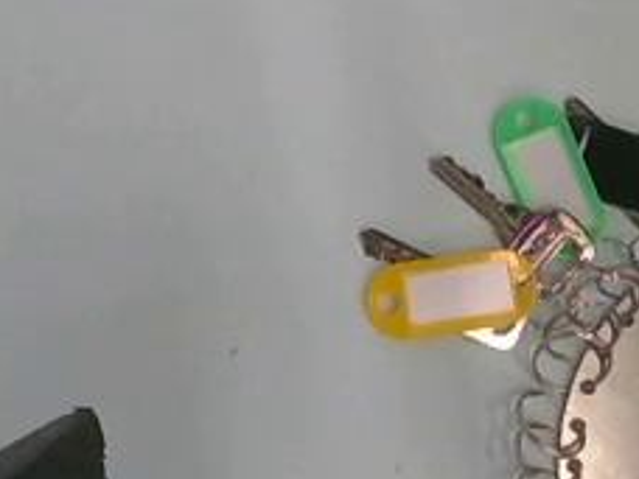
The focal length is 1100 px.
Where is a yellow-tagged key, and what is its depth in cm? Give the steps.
Pixel: (433, 298)
Edge pixels: (369, 307), (535, 283)
Apparent span = sqrt((535 - 369)**2 + (307 - 283)**2) = 168 px
Physical span ~ 4.9 cm
Distance = focal length * physical span / apparent span = 1100 * 4.9 / 168 = 32.1 cm
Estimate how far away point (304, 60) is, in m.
0.325
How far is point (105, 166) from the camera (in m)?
0.312
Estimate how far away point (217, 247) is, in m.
0.313
